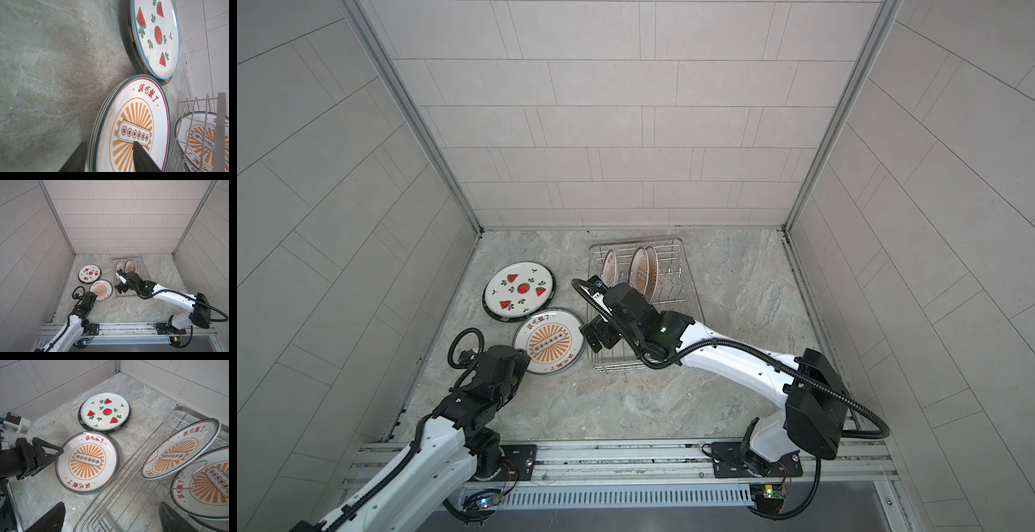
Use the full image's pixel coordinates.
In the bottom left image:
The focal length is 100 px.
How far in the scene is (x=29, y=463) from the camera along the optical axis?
19.0 cm

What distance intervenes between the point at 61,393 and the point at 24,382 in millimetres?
153

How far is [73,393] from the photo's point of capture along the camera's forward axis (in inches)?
21.98

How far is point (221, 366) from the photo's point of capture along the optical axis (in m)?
0.36

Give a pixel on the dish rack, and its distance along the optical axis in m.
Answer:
(125, 468), 0.320 m

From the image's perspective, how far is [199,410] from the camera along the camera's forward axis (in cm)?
46.1

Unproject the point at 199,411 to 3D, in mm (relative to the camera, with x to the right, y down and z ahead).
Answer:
(377, -139, 460)

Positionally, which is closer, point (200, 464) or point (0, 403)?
point (200, 464)

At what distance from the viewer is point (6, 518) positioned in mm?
237

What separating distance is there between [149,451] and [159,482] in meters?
0.10

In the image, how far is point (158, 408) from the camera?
45.9cm

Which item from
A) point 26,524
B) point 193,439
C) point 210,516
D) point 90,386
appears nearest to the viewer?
point 210,516

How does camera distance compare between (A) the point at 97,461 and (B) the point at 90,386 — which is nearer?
(A) the point at 97,461

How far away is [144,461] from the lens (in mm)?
332

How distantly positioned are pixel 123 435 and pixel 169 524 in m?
0.33

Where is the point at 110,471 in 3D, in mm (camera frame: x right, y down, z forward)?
(-13, 72, 281)

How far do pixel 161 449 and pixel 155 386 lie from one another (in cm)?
39.7

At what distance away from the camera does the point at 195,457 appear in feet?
0.49
